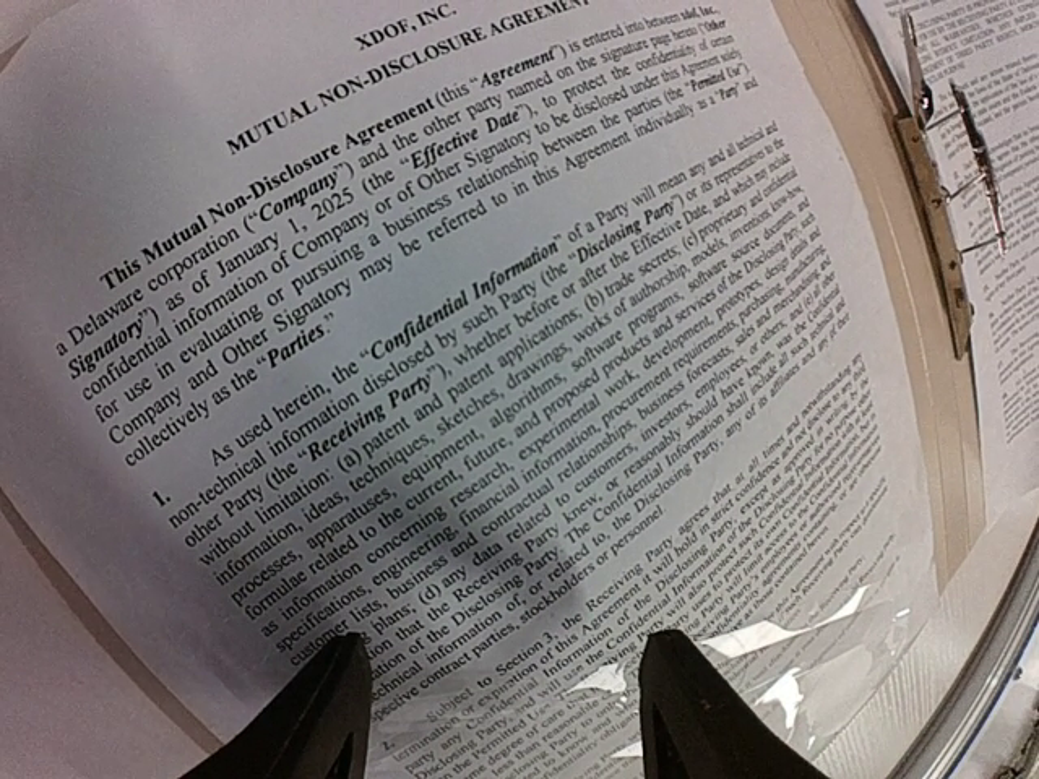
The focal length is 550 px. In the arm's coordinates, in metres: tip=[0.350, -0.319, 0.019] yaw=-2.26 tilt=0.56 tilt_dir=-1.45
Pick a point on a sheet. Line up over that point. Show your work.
Sheet: at (487, 327)
Where the gripper would land: (482, 641)
Gap right in the image ~ 0.001 m
Gap up in the image ~ 0.062 m
Image right, in the arm's axes = (cos(yaw), sin(yaw)) = (cos(-2.26), sin(-2.26)) = (-0.636, -0.772)
Image up, in the arm's axes = (-sin(yaw), cos(yaw)) = (0.772, -0.636)
Move = gap right * image right + gap up * image up = 0.001 * (-0.636, -0.772) + 0.062 * (0.772, -0.636) = (0.047, -0.040) m
New position = tip + move = (0.350, -0.319) + (0.047, -0.040) = (0.397, -0.359) m
Distance to move = sqrt(0.047**2 + (-0.040)**2) = 0.062 m
Lined up already (within 0.02 m)? 0.062 >= 0.02, so no
